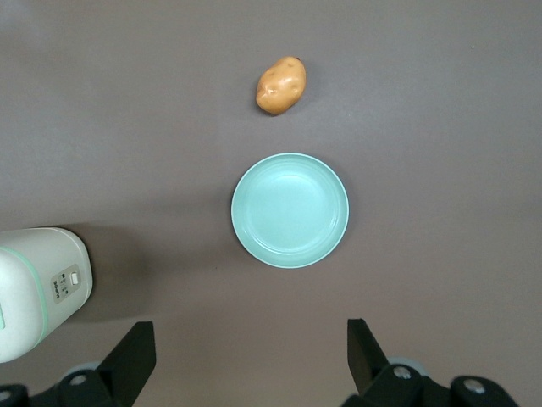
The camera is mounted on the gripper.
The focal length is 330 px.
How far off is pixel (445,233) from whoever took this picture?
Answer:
About 0.585 metres.
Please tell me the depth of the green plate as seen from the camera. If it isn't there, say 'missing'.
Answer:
About 0.569 metres.
